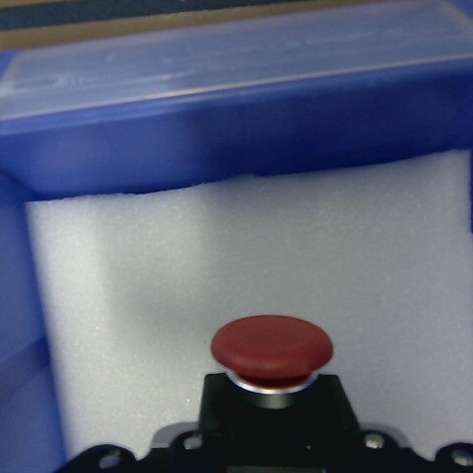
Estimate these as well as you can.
Ignore everything else; how wide is the red-capped button at pixel (270,349)? No need to be exact. Tell me briefly.

About 4 centimetres.

